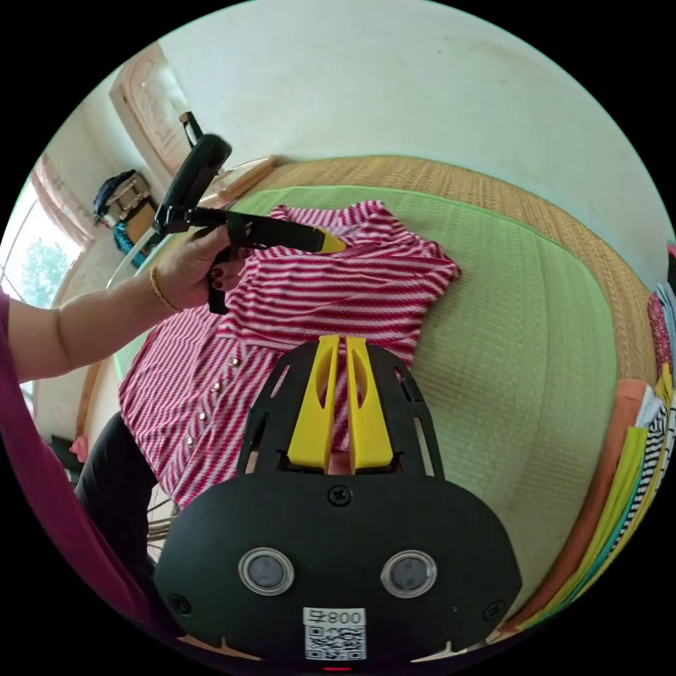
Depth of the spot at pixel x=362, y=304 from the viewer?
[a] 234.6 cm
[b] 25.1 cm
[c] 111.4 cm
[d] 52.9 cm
[b] 25.1 cm
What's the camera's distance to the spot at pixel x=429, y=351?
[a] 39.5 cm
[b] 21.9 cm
[b] 21.9 cm
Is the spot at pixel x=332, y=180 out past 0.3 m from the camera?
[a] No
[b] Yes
[b] Yes
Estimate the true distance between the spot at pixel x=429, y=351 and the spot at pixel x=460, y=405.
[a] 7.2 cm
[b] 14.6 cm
[a] 7.2 cm
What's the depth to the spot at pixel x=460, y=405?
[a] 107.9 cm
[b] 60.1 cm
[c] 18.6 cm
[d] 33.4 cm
[c] 18.6 cm
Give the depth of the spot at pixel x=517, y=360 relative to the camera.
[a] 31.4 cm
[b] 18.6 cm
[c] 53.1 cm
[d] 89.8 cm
[b] 18.6 cm
